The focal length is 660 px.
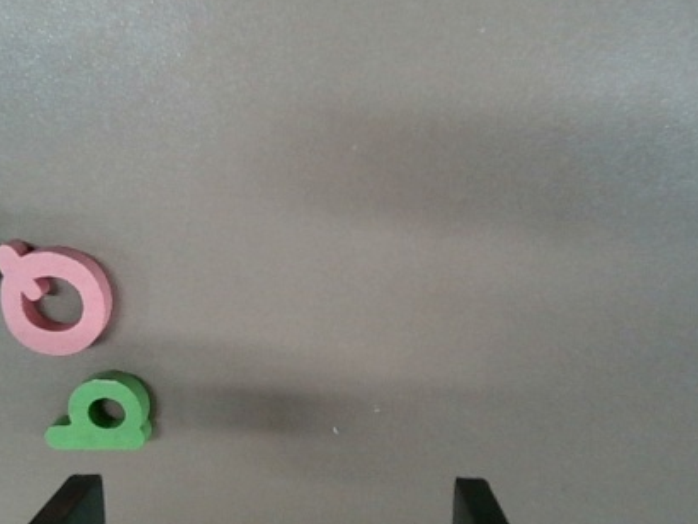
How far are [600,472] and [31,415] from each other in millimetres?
188

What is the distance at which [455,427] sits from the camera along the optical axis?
0.701 ft

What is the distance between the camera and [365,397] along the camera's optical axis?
0.211 metres

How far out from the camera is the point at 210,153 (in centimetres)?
19.1

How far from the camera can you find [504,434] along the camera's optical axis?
0.704ft

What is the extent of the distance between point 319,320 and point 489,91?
0.084m

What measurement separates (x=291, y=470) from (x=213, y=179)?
9.8 centimetres

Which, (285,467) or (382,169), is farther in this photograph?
(285,467)

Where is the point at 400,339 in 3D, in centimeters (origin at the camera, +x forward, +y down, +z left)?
(20.6, 2.4, -1.6)

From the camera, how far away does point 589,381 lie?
0.692 ft

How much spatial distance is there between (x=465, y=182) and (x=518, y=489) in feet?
0.340

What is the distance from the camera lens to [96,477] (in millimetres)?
147

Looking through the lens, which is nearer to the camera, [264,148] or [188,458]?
[264,148]

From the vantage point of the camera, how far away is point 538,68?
0.616 ft

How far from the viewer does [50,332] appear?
196 millimetres

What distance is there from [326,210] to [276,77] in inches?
1.59

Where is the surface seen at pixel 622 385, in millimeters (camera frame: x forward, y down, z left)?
(211, 39, -86)

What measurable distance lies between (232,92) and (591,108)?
0.102 metres

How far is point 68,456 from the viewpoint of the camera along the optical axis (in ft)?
0.703

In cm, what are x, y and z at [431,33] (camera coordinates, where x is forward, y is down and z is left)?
(18.5, -6.4, -2.3)

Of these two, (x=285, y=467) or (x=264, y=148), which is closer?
(x=264, y=148)
